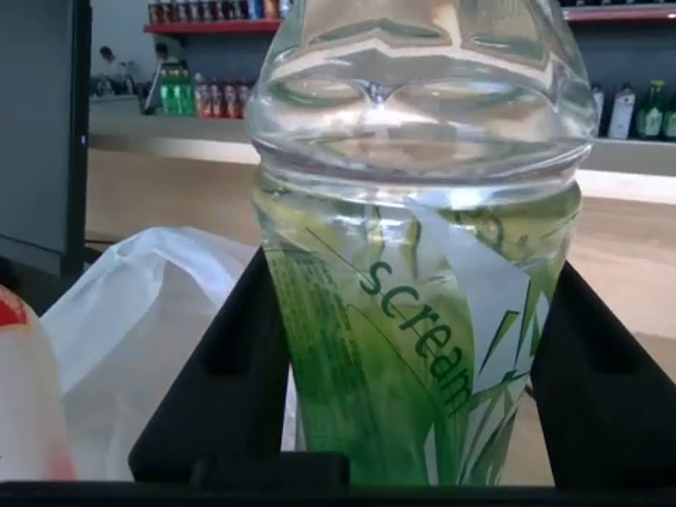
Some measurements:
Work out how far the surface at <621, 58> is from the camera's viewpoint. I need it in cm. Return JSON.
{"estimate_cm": 176.2}

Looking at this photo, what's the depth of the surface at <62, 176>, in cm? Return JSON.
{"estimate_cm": 28.8}

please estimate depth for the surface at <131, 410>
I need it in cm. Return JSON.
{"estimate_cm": 25.0}

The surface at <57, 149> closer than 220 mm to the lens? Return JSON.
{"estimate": false}

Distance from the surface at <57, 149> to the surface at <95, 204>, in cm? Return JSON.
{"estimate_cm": 42.5}

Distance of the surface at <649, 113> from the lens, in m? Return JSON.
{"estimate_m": 1.638}

